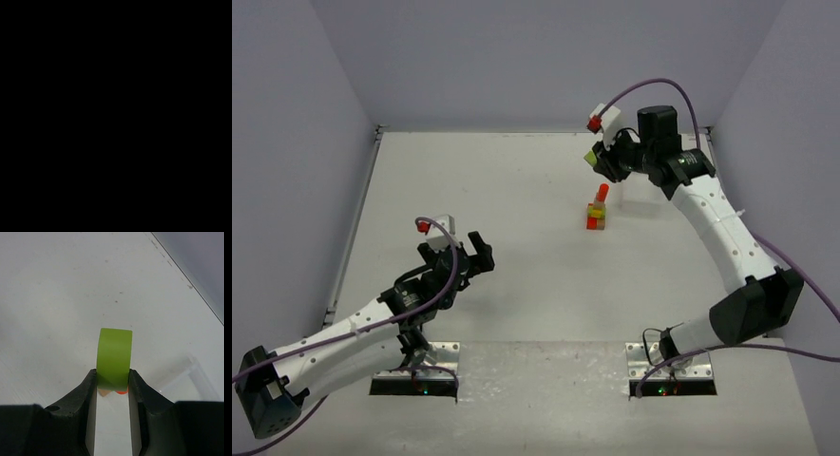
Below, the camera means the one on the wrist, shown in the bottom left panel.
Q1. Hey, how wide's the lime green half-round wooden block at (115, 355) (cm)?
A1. 2.5 cm, roughly.

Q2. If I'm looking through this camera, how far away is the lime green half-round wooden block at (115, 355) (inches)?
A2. That's 5.4 in.

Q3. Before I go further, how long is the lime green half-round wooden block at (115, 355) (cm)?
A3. 5.1 cm end to end.

